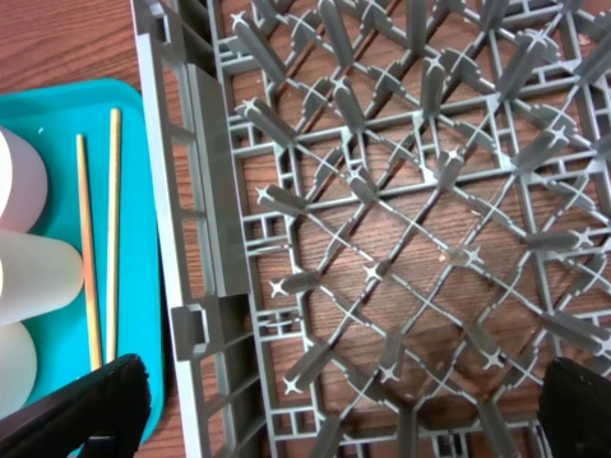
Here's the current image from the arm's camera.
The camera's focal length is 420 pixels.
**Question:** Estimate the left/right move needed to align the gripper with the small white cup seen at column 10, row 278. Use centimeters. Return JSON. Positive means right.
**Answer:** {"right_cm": -22.1}

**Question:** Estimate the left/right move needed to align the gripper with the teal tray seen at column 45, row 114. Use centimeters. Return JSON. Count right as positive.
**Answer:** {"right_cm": -27.1}

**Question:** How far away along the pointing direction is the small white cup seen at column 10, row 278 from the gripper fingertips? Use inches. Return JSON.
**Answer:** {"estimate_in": 6.2}

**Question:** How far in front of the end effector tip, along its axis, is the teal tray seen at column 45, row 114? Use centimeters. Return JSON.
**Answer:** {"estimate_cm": 30.4}

